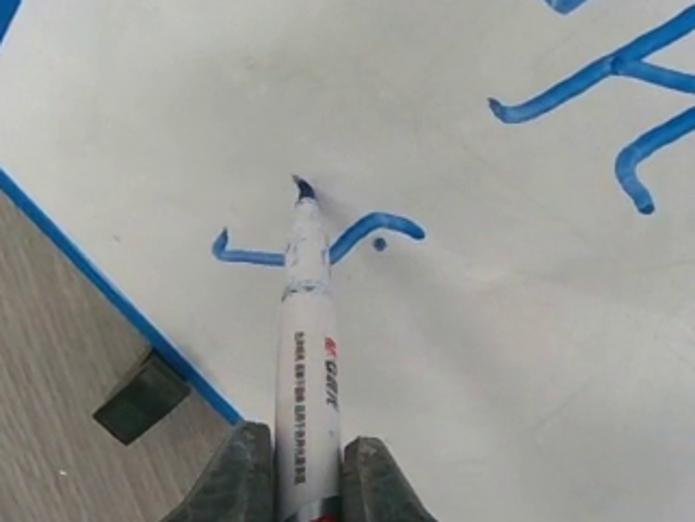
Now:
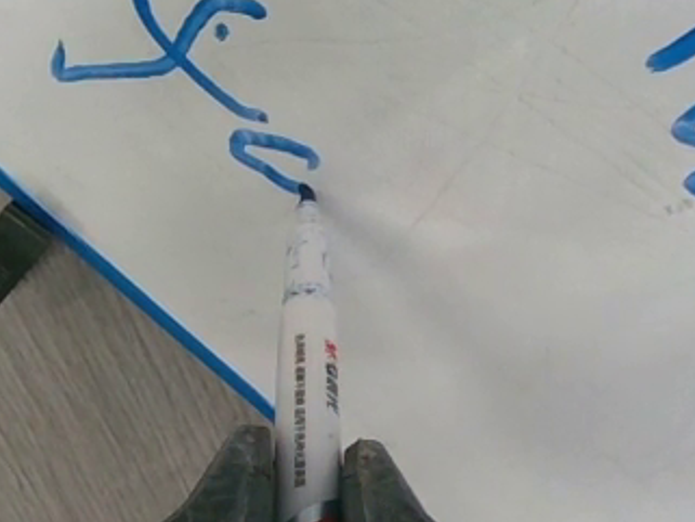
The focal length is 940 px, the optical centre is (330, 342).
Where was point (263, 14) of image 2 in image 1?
[421, 235]
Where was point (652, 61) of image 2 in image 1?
out of view
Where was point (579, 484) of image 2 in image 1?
out of view
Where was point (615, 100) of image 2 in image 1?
out of view
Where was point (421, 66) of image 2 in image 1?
[564, 297]
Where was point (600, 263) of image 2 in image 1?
out of view
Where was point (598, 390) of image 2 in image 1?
out of view
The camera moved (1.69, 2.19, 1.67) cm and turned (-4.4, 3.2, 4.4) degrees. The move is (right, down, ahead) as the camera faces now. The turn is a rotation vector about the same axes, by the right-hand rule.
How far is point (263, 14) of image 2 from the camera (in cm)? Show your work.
Match in image 1: (421, 235)
Lens distortion: small
Corrected for the turn = (421, 235) rotated by (4.4, -3.2, -4.4) degrees = (358, 157)
Parallax in y = 157 - 14 = 143 px
Pixels from centre = 157 - 342 = -185 px
Depth = (focal length · move down - pixels from centre · move ahead) / parallax = (940 · 2.19 - (-185) · 1.67) / 143 = (2058.6 - (-308.95)) / 143 = 2367.55 / 143 = 16.6 cm
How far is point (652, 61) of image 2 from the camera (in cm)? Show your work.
Match in image 1: out of view, so can't triangulate
Depth ≈ 13.8 cm
